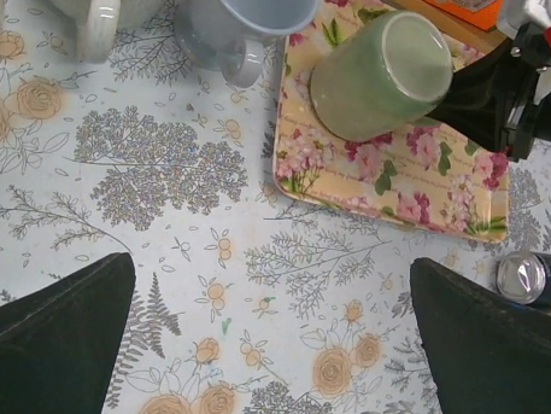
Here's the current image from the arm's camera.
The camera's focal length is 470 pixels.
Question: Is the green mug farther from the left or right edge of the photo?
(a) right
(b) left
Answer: (b) left

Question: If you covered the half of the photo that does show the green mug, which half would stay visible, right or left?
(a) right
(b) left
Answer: (b) left

